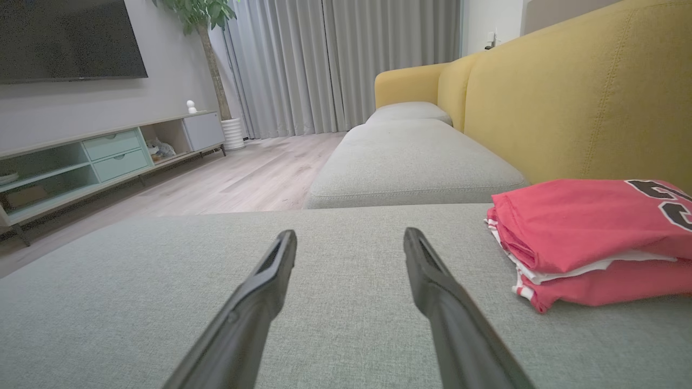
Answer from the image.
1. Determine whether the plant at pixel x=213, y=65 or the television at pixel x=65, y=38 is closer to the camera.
television
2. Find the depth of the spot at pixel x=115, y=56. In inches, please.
80.2
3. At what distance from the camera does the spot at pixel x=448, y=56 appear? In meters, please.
3.098
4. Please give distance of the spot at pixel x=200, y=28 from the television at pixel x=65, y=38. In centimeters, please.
146.5
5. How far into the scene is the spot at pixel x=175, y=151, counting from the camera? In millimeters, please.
2598
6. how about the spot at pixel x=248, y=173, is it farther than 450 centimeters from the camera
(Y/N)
N
